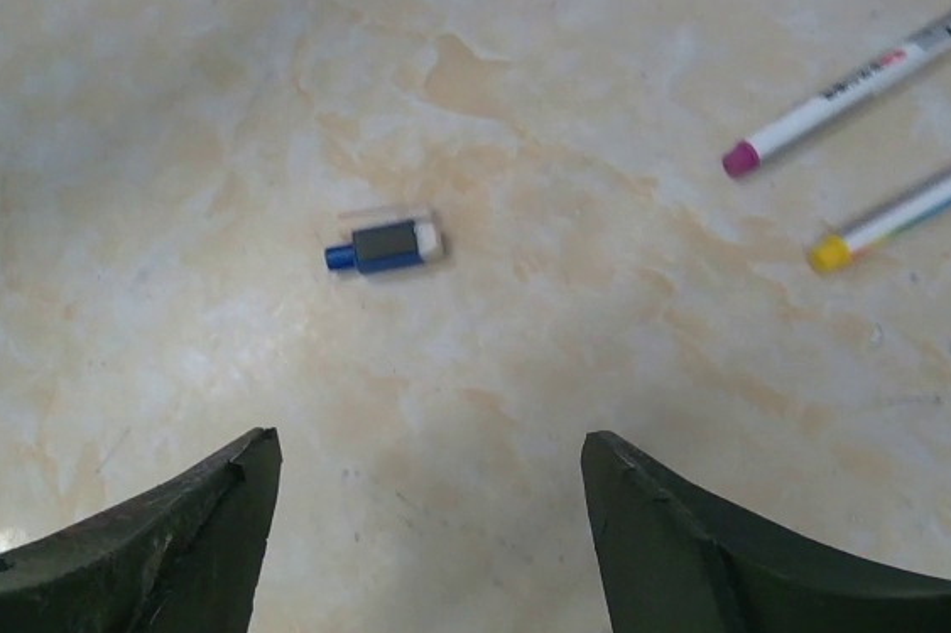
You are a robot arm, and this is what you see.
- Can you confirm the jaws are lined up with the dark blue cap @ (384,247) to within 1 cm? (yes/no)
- No.
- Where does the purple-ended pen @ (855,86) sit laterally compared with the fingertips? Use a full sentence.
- I need to move sideways to line up with the purple-ended pen @ (855,86), and the move is 13.7 cm to the right.
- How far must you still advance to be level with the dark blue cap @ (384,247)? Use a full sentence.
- Along the tool axis, the dark blue cap @ (384,247) sits beyond the tool tip by 9.3 cm.
